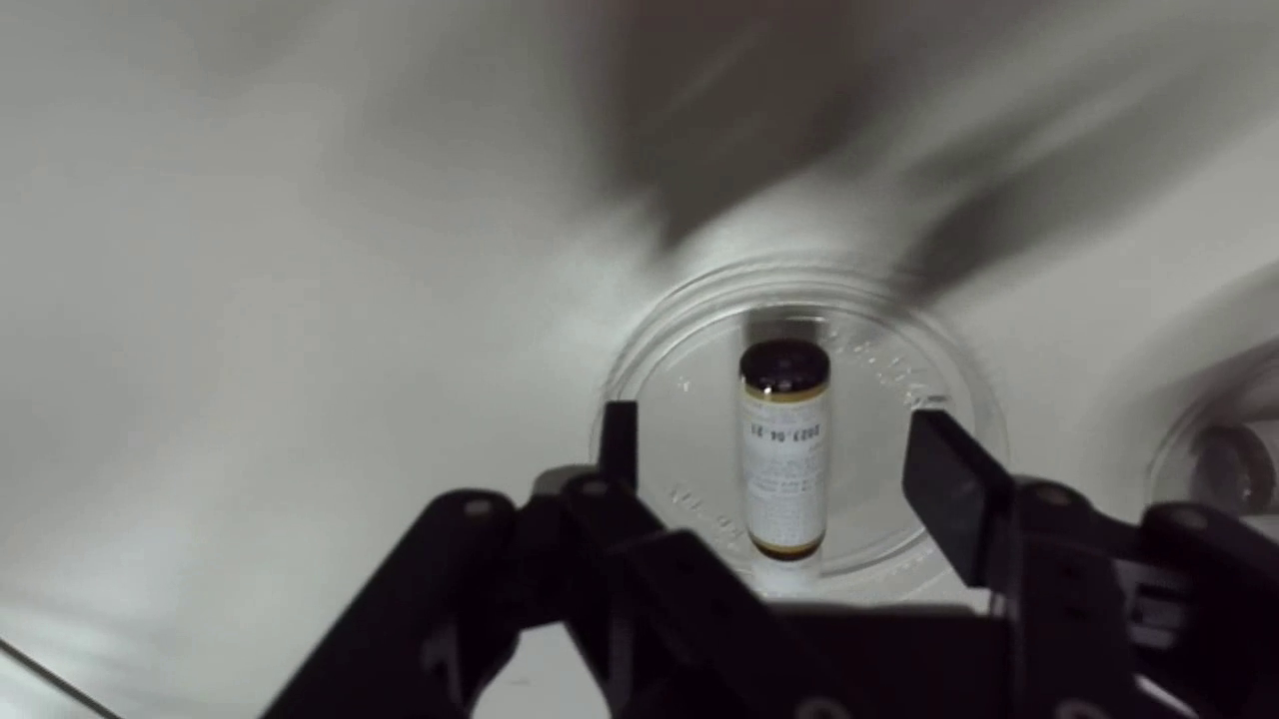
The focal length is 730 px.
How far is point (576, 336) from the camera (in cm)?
21.7
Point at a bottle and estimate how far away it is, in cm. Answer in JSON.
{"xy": [783, 365], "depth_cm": 20.1}
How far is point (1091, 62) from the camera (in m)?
0.166
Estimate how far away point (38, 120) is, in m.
0.202
